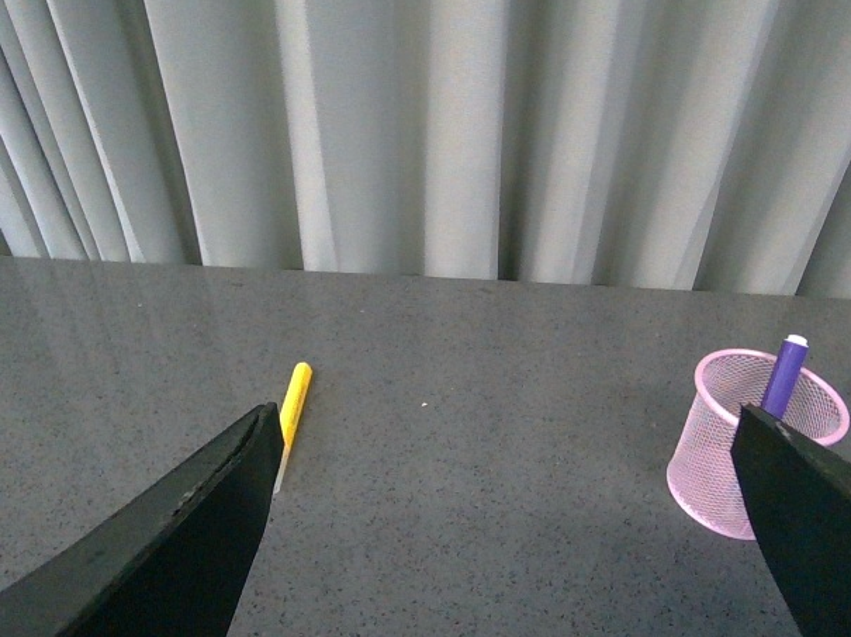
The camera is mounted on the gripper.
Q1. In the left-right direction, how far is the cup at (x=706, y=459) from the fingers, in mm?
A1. Should be 158 millimeters right.

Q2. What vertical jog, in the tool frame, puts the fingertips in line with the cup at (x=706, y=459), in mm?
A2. You'd move 196 millimeters down.

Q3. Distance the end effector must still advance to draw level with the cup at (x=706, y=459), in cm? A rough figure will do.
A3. 19 centimeters in the pointing direction.

